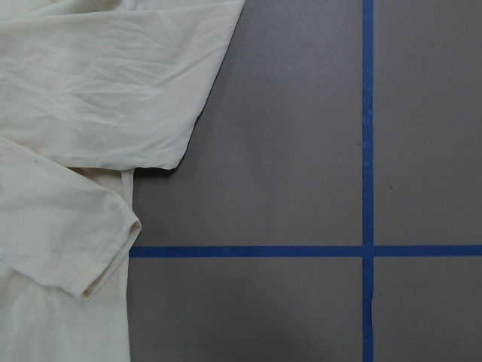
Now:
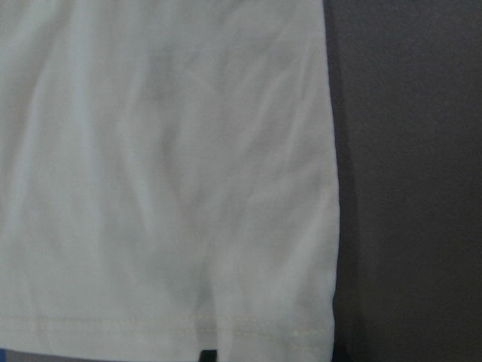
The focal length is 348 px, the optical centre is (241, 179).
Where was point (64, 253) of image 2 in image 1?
out of view
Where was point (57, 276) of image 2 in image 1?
out of view
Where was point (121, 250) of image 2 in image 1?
out of view
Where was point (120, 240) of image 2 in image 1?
out of view
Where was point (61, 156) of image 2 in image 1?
out of view
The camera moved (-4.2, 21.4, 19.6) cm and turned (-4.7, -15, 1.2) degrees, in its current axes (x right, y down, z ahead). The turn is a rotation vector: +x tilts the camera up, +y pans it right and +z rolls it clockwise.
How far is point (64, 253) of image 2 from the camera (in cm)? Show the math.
Same point in image 1: out of view, so can't triangulate
Depth ≈ 17.0 cm
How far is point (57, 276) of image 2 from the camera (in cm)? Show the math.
Same point in image 1: out of view, so can't triangulate
Depth ≈ 17.3 cm
